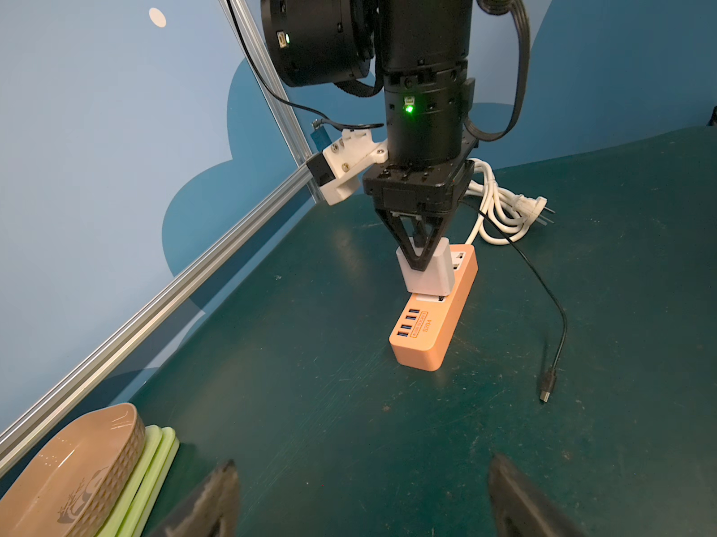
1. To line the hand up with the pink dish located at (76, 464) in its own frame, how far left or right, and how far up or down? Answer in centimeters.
left 30.9 centimetres, down 21.6 centimetres
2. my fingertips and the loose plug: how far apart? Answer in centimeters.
20.8 centimetres
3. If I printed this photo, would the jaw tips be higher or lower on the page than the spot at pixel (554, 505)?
higher
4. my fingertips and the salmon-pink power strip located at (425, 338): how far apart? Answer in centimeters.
19.9 centimetres
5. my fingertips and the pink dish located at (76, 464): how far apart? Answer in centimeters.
40.5 centimetres
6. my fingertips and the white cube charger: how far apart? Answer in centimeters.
23.1 centimetres
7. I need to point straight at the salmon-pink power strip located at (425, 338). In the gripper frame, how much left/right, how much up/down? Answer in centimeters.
right 6.0 centimetres, down 8.0 centimetres
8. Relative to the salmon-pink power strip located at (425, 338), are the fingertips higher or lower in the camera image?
lower
